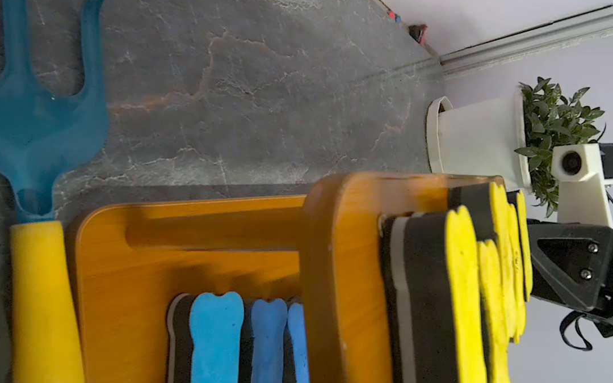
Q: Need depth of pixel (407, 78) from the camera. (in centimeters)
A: about 57.6 centimeters
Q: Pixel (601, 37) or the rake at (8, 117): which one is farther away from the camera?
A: pixel (601, 37)
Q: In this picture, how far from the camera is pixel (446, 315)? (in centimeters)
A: about 10.2 centimeters
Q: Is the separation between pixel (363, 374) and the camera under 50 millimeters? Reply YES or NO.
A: NO
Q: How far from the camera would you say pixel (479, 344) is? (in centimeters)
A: about 12.0 centimeters
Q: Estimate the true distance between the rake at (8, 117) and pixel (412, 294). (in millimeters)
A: about 163 millimeters
